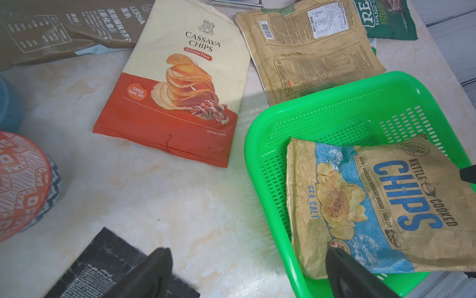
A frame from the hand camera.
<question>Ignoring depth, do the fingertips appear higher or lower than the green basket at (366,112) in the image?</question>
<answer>Lower.</answer>
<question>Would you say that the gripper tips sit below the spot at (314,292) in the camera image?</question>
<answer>No.</answer>
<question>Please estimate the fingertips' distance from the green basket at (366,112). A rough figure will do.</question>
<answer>Roughly 40 centimeters.</answer>
